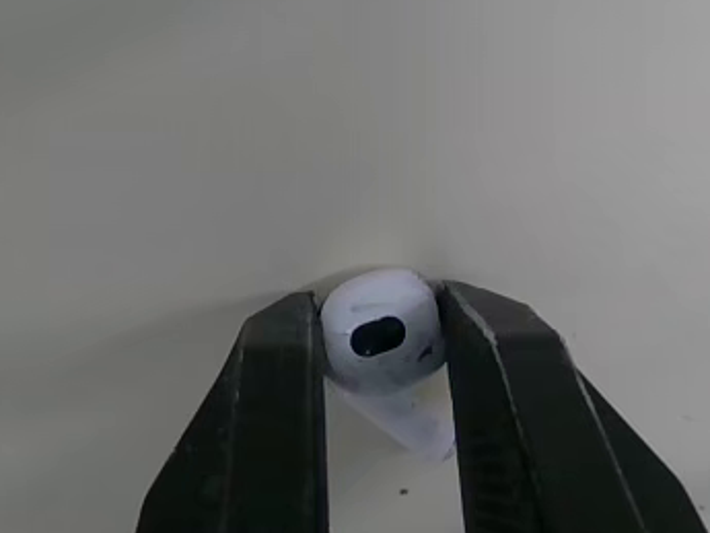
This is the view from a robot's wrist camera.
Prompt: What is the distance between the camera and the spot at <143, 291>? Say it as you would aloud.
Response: Ten centimetres

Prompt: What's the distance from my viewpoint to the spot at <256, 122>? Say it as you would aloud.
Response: Nine centimetres

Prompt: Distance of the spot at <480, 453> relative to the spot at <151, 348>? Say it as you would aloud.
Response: Five centimetres

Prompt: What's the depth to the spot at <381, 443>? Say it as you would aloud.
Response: Eleven centimetres

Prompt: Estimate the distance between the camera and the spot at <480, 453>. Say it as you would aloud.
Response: Eight centimetres

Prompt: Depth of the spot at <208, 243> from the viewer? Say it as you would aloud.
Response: Ten centimetres

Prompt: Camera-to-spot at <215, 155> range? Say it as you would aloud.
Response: Nine centimetres

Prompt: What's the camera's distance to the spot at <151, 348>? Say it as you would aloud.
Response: Ten centimetres

